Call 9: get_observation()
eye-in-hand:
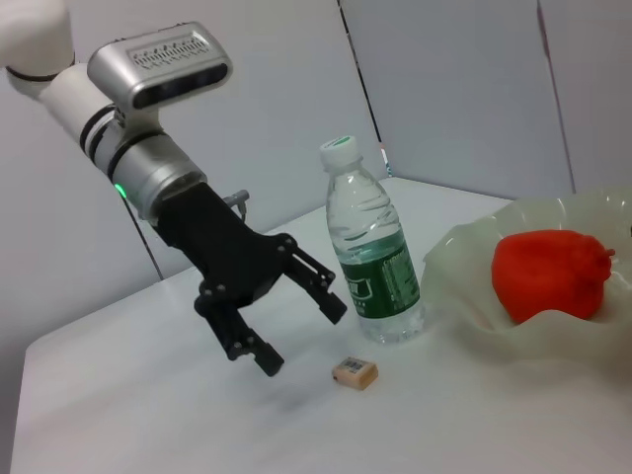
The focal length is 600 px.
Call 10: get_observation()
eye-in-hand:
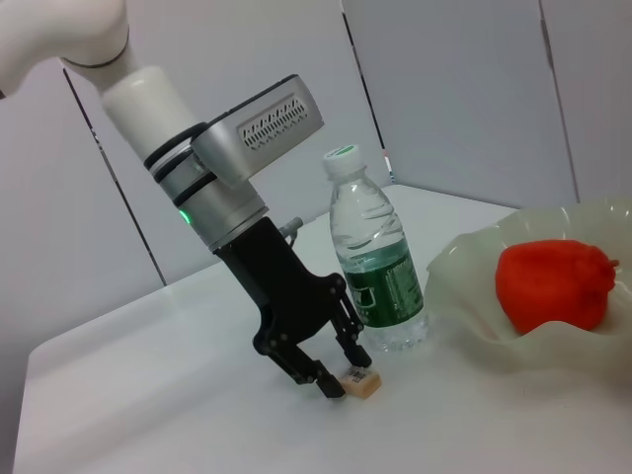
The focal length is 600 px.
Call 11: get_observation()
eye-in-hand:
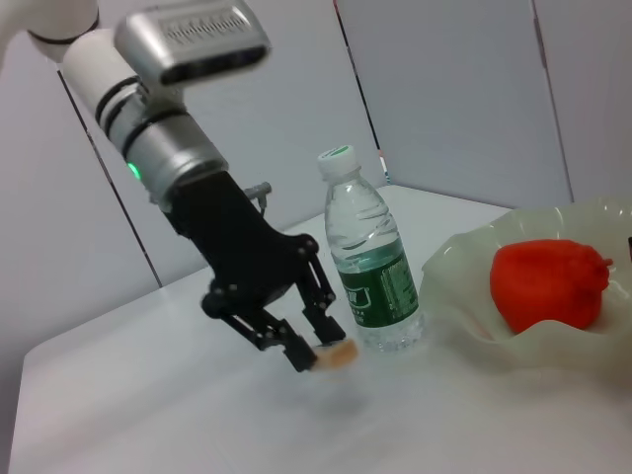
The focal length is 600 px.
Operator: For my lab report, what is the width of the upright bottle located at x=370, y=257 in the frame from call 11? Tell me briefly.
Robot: About 5.8 cm.
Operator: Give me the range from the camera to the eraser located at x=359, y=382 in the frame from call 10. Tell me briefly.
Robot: About 47.0 cm from the camera.
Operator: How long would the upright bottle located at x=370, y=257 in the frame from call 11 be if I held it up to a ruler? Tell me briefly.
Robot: 17.8 cm, roughly.
